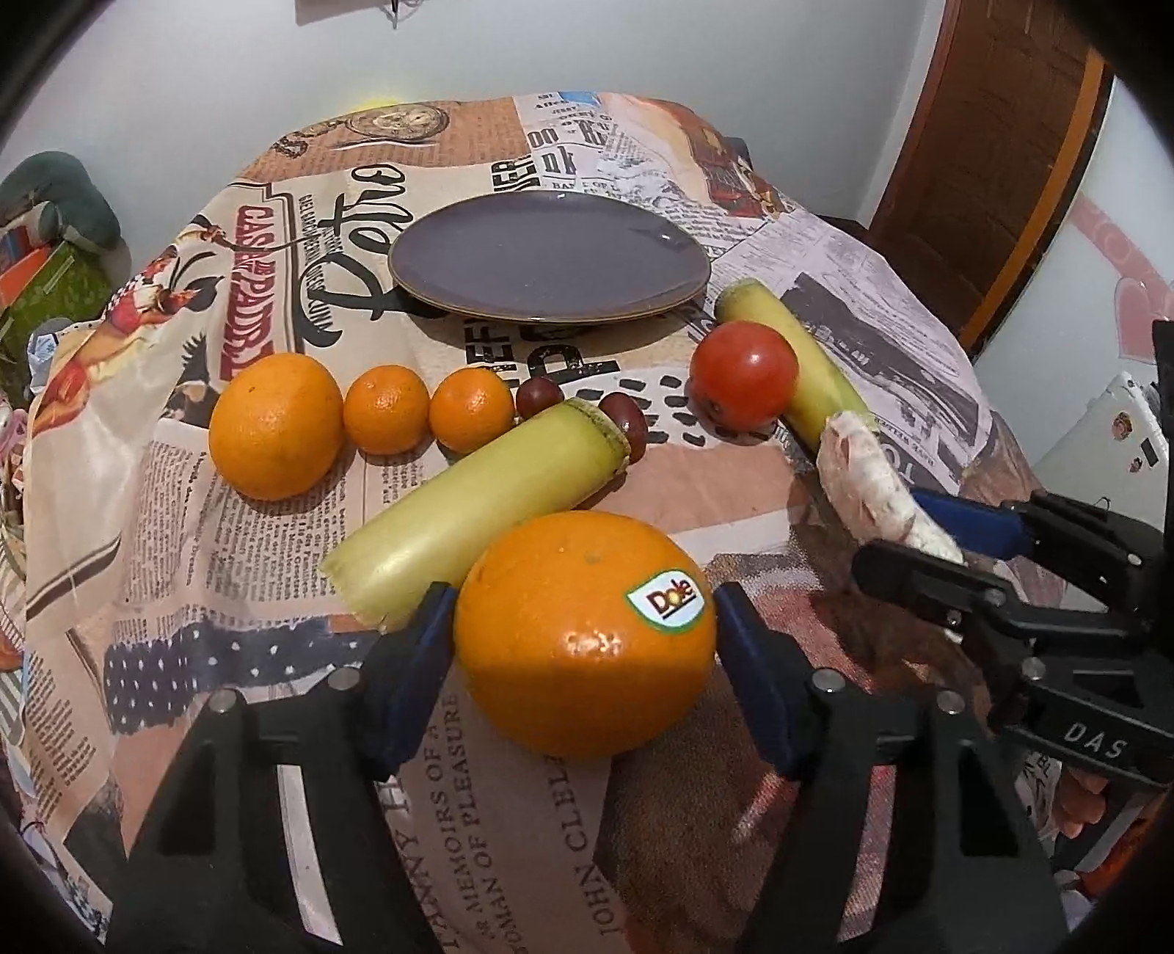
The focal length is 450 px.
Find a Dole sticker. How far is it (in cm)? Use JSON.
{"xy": [671, 601], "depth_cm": 9.3}
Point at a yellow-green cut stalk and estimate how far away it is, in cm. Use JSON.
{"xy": [478, 511], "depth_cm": 13.2}
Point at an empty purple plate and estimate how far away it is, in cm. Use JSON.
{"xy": [551, 254], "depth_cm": 26.2}
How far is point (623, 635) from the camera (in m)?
0.086
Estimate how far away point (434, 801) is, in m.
0.094
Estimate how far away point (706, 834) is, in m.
0.090
